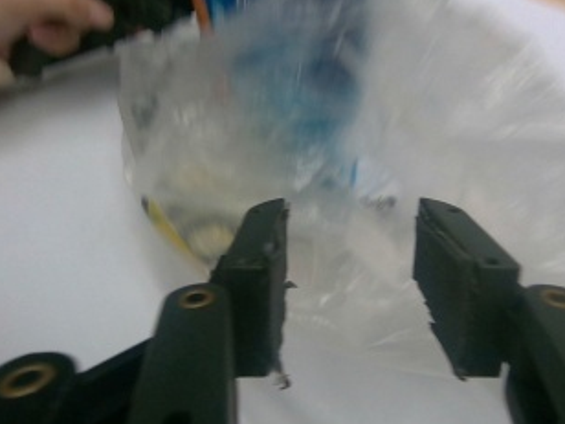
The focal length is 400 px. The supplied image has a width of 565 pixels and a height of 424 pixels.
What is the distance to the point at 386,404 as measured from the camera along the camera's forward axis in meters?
0.161

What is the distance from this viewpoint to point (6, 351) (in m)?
0.200

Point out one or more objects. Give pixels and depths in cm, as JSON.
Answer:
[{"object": "bag", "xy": [444, 164], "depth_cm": 23.3}]

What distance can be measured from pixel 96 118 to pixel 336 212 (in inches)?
7.69

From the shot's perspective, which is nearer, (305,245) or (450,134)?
(305,245)

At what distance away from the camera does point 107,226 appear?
0.780ft

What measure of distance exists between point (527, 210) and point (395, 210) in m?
0.073

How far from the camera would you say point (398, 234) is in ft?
0.683

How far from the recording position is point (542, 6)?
12.81 inches

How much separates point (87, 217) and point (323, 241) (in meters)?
0.141

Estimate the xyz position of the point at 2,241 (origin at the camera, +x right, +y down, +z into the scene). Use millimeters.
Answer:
(-158, 17, 240)

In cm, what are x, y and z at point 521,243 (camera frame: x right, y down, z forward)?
(12.5, 1.6, 19.6)

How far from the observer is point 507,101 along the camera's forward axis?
256 millimetres

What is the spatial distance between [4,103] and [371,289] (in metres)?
0.308

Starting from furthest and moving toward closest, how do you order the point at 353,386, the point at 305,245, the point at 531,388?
the point at 305,245 → the point at 353,386 → the point at 531,388

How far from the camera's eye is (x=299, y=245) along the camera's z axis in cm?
20.8

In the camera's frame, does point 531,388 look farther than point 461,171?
No

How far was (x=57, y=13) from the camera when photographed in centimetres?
26.7
